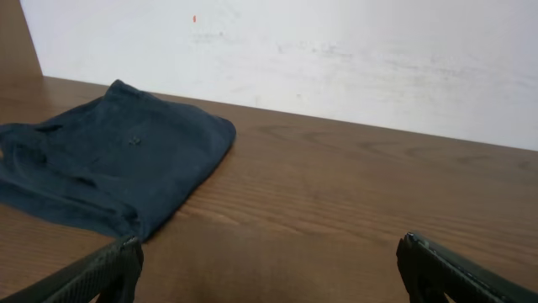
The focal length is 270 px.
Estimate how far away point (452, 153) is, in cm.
55.2
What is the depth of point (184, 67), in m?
0.58
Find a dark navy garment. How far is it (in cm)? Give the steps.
Location: (103, 167)
Edge pixels: (7, 124), (194, 188)
Span in pixels = √((194 - 7)² + (188 - 124)²) = 198 px
True span ≈ 26.2 cm
Depth = focal length · true span / span in pixels = 270 · 26.2 / 198 = 35.7 cm
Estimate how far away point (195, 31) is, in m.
0.54
